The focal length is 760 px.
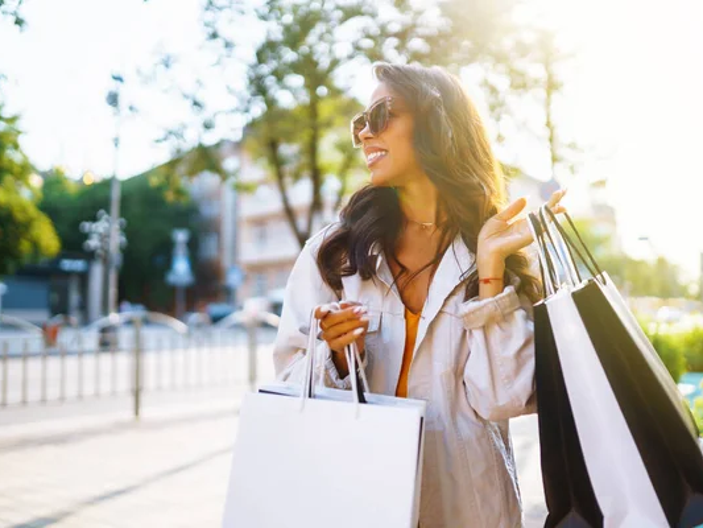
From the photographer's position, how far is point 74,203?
5199 cm

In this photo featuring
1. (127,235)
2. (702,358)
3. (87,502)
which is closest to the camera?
(87,502)

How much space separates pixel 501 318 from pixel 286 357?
57 centimetres

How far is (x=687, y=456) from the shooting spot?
1.47m

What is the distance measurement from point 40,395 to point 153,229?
4563cm

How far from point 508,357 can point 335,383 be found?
430 mm

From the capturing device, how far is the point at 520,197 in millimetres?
1820

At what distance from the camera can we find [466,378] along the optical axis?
184 centimetres

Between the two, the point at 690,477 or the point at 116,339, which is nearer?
the point at 690,477

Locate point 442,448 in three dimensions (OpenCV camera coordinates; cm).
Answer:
(22, 45, 186)

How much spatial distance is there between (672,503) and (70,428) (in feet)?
23.4

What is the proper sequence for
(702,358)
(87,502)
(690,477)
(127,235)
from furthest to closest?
(127,235), (702,358), (87,502), (690,477)

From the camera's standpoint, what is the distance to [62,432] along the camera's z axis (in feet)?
24.3

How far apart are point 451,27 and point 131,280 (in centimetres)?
5090

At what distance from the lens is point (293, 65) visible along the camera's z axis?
946 cm

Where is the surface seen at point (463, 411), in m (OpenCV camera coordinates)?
(0.28, 0.36, 1.88)

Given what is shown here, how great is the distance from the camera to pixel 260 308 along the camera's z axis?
152ft

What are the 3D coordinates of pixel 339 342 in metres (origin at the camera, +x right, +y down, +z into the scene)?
(-0.03, 0.18, 1.70)

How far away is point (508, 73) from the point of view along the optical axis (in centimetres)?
885

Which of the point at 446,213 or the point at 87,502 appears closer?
the point at 446,213

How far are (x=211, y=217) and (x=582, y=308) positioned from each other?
6057 centimetres

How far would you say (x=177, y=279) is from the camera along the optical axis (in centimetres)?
4386

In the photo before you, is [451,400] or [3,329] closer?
[451,400]
